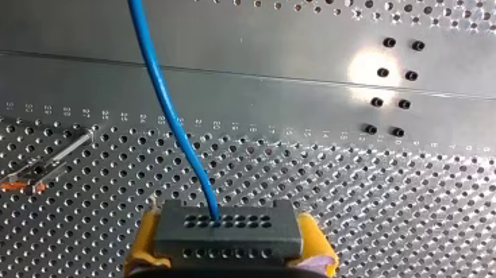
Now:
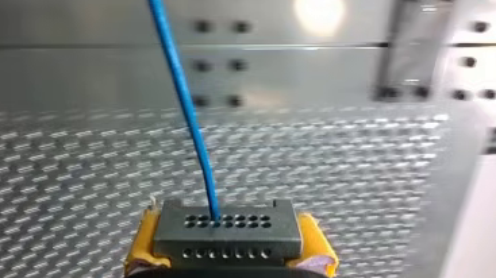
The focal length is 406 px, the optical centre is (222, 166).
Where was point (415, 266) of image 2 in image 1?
out of view
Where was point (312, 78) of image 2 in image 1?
[464, 121]
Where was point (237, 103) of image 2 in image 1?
[400, 134]
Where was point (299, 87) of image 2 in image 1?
[452, 127]
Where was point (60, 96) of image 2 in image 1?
[267, 114]
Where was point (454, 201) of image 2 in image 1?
out of view
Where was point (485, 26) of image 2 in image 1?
out of view
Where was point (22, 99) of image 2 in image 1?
[240, 113]
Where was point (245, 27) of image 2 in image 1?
[418, 76]
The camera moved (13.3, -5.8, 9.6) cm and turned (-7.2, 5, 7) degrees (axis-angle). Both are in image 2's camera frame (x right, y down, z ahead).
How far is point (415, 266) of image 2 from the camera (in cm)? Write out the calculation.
Same point in image 1: out of view, so can't triangulate
Estimated depth ≈ 46.1 cm
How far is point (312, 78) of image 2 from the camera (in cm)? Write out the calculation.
Same point in image 1: (464, 121)
Lens distortion: small
Without the rotation = (464, 121) rotated by (7.2, -5, -7) degrees = (414, 45)
Disparity in x = 414 − 312 = 102 px
Pixels from centre = 414 − 222 = 192 px
Depth = (focal length × move right − pixels from centre × move ahead) / disparity = (406 × 13.3 − 192 × 9.6) / 102 = (5399.8 − 1843.2) / 102 = 3556.6 / 102 = 34.9 cm
